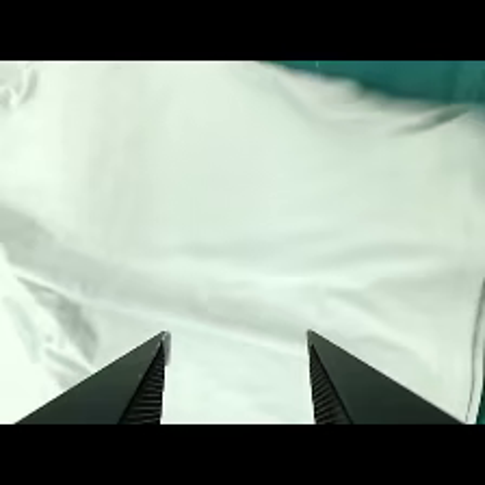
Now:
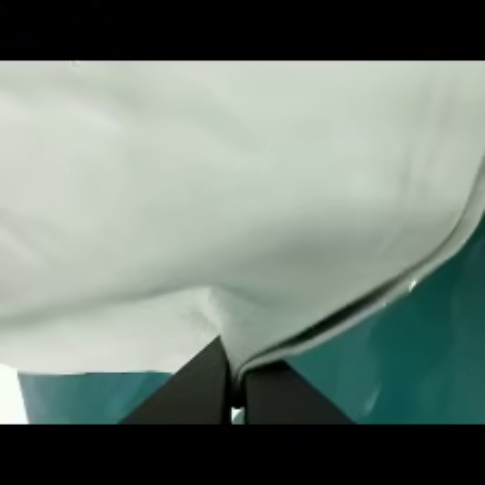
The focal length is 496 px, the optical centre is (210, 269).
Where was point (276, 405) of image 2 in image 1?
on the gripper
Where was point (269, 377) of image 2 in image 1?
on the gripper
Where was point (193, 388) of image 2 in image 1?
on the gripper
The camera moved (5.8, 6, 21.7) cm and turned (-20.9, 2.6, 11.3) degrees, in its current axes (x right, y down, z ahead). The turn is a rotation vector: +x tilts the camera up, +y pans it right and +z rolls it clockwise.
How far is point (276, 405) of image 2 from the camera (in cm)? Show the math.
Same point in image 1: it moves with the camera, so can't triangulate
Depth ≈ 11.2 cm
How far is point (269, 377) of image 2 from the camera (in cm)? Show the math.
Same point in image 1: it moves with the camera, so can't triangulate
Depth ≈ 12.7 cm
